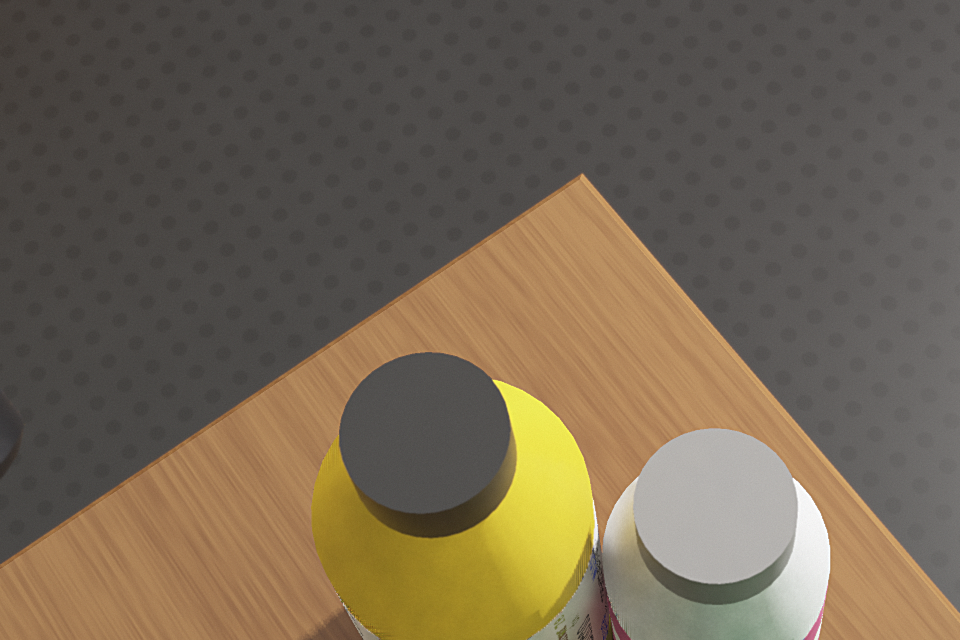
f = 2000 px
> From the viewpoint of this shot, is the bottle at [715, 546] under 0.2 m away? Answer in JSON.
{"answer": false}
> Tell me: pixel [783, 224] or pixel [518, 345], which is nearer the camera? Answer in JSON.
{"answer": "pixel [518, 345]"}
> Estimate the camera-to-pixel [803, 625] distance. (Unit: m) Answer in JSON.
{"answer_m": 0.381}
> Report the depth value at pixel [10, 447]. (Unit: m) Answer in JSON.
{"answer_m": 0.266}
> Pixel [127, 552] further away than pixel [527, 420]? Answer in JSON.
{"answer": true}
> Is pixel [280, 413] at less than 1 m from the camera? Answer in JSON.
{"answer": true}
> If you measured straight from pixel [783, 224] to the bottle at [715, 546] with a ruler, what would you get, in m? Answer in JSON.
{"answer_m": 0.943}
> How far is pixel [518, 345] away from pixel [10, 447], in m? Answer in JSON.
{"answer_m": 0.230}
